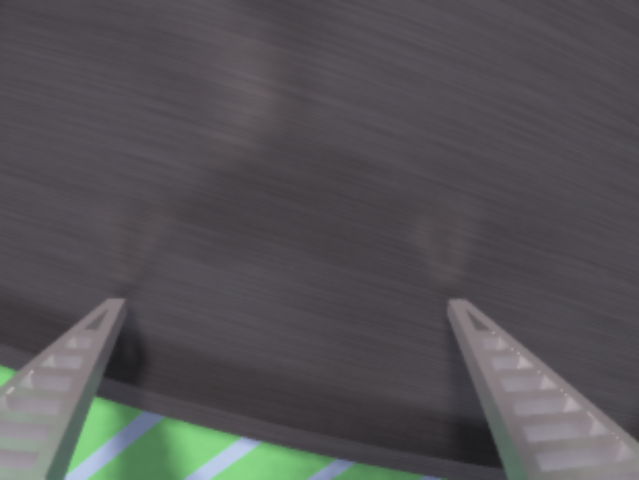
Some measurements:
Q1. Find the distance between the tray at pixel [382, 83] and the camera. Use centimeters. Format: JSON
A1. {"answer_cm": 13.8}

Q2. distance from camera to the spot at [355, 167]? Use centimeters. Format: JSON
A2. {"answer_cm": 14.6}

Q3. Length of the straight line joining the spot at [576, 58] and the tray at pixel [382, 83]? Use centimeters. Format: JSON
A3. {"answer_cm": 5.0}

